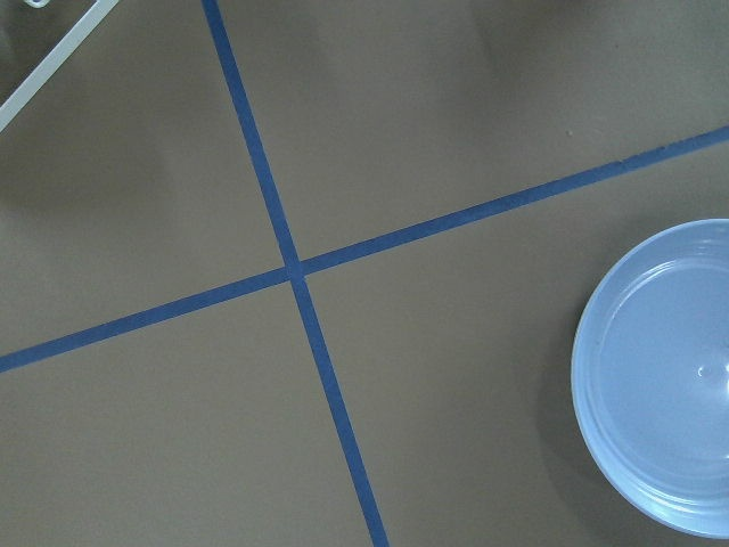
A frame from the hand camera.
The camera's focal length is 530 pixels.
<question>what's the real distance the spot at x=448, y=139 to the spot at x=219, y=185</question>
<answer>15.8 cm</answer>
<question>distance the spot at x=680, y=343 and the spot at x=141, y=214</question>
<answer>37.4 cm</answer>
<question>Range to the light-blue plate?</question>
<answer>35.9 cm</answer>
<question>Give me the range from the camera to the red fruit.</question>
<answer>Not in the image</answer>
